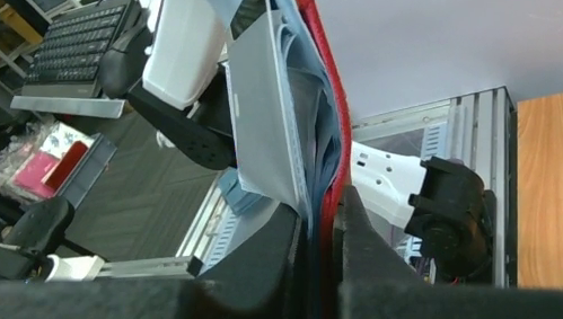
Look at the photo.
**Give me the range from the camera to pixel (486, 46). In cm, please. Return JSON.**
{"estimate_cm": 68.0}

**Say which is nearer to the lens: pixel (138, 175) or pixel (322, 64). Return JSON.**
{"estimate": "pixel (322, 64)"}

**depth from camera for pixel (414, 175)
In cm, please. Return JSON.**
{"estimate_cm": 49.0}

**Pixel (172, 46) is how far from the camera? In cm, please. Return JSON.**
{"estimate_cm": 43.8}

